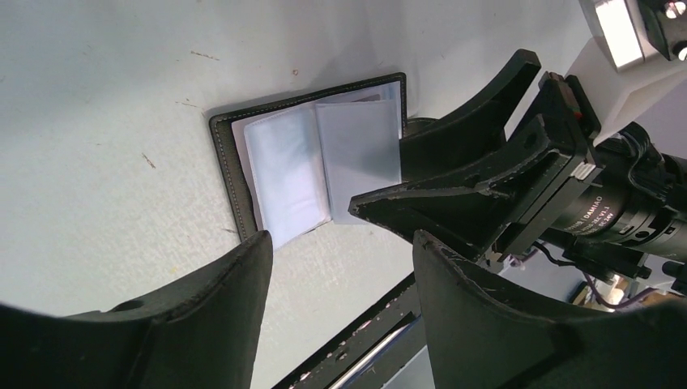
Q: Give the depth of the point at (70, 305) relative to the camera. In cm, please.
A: About 19.8cm.
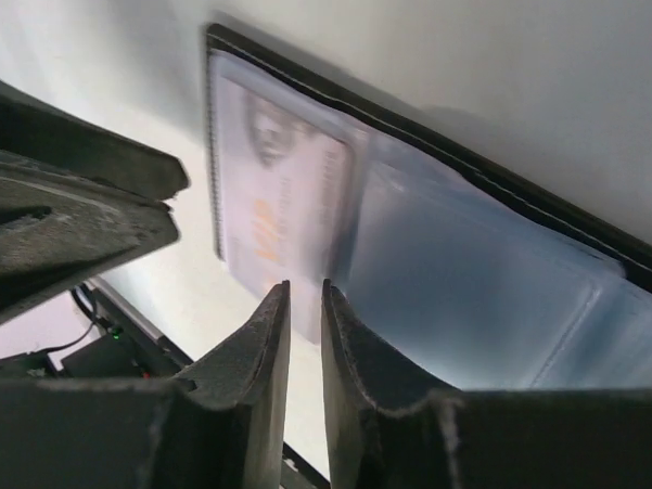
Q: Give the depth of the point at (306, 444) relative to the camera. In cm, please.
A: About 25.7cm.
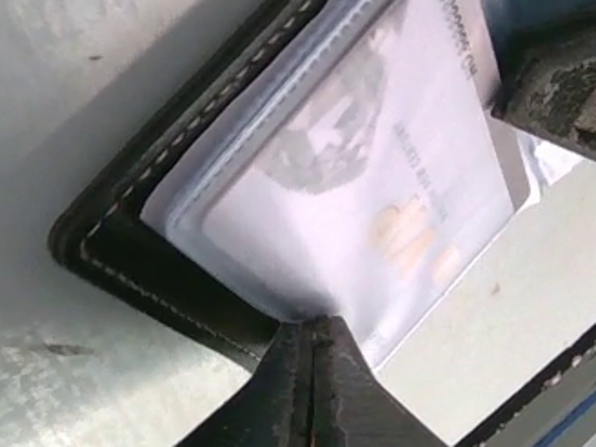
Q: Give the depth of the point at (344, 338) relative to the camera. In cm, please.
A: About 12.8cm.
